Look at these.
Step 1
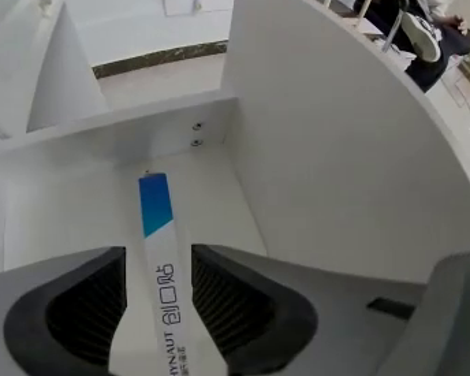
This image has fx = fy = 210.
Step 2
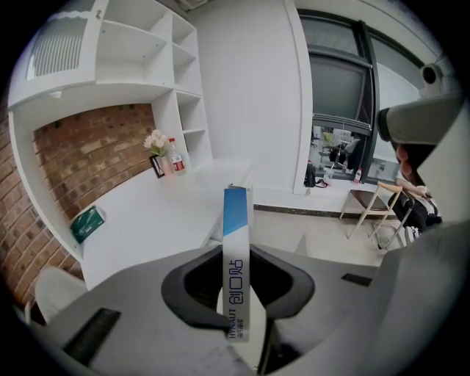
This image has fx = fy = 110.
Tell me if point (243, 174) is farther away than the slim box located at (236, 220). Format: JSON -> {"answer": true}
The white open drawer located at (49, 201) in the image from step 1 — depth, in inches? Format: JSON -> {"answer_in": 6.5}
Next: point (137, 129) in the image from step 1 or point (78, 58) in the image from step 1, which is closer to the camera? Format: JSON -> {"answer": "point (137, 129) in the image from step 1"}
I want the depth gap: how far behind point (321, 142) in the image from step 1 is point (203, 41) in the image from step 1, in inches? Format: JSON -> {"answer_in": 34.9}
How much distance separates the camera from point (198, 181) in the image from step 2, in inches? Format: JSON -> {"answer_in": 21.9}
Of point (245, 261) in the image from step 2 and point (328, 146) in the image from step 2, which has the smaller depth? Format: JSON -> {"answer": "point (245, 261) in the image from step 2"}
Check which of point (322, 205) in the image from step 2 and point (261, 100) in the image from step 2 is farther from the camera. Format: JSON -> {"answer": "point (322, 205) in the image from step 2"}
